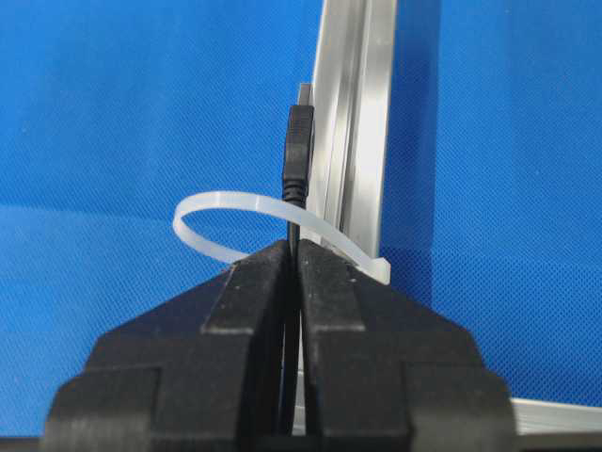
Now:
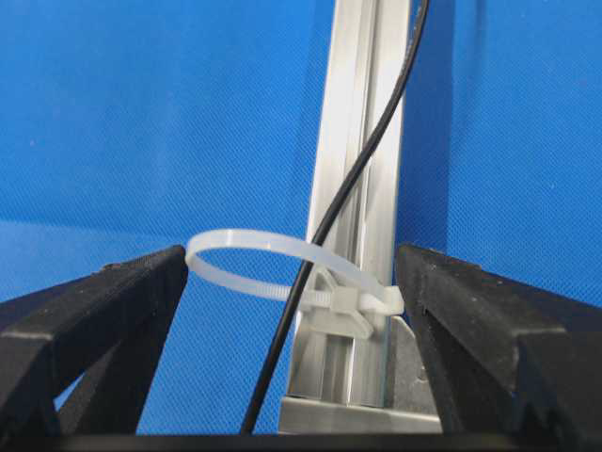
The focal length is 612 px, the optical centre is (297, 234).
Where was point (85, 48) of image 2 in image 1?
[78, 40]
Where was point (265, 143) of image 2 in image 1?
[255, 131]
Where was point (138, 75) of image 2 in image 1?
[131, 66]
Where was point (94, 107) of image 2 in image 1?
[86, 96]
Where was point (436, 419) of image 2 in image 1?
hidden
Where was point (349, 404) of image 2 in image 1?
hidden
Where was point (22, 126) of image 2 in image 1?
[14, 114]
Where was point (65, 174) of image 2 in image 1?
[56, 160]
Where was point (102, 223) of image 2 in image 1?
[93, 207]
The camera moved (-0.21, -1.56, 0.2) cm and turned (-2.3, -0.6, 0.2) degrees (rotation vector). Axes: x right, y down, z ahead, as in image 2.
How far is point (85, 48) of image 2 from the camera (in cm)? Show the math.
Same point in image 1: (78, 40)
Lens distortion: small
Without the rotation = (78, 40) rotated by (2.3, 0.6, -0.2) degrees = (82, 14)
Shift in y = 14 - 48 = -34 px
Pixels from centre = 14 - 234 = -220 px
Depth = (focal length * move down - pixels from centre * move ahead) / shift = (612 * (-1.56) - (-220) * 0.2) / (-34) = (-954.72 - (-44)) / (-34) = -910.72 / (-34) = 26.8 cm
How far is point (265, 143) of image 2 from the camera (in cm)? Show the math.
Same point in image 1: (255, 131)
Lens distortion: small
Without the rotation = (255, 131) rotated by (2.3, 0.6, -0.2) degrees = (261, 106)
Shift in y = 106 - 143 = -37 px
Pixels from centre = 106 - 234 = -128 px
Depth = (focal length * move down - pixels from centre * move ahead) / shift = (612 * (-1.56) - (-128) * 0.2) / (-37) = (-954.72 - (-25.6)) / (-37) = -929.12 / (-37) = 25.1 cm
